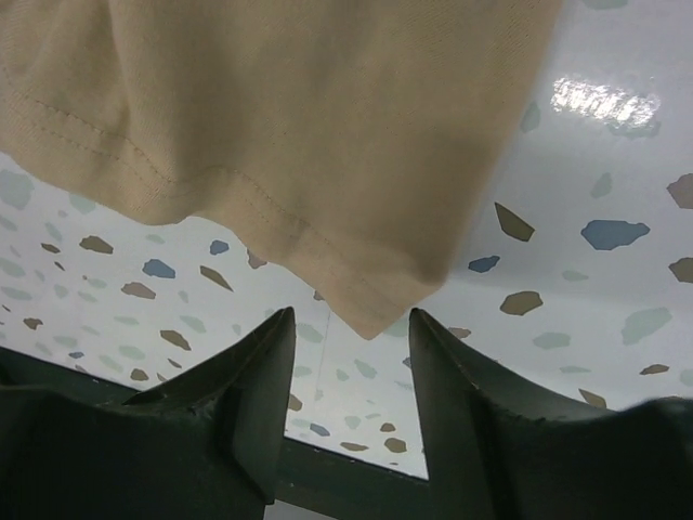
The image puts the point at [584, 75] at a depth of 10.8 centimetres.
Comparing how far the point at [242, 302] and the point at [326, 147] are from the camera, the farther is the point at [242, 302].
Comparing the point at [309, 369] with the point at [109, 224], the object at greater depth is the point at [309, 369].
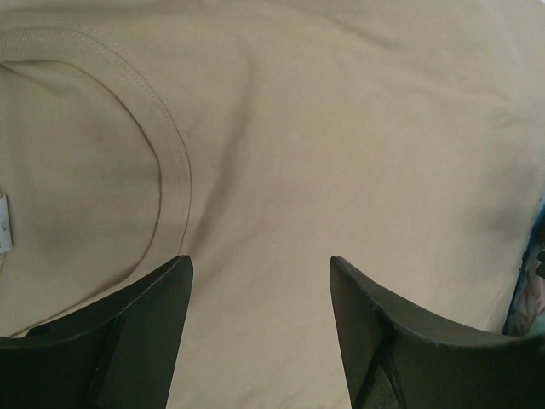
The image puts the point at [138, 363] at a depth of 8.9 centimetres.
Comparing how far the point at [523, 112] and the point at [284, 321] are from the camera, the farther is the point at [523, 112].
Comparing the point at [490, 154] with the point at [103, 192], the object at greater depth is the point at [490, 154].
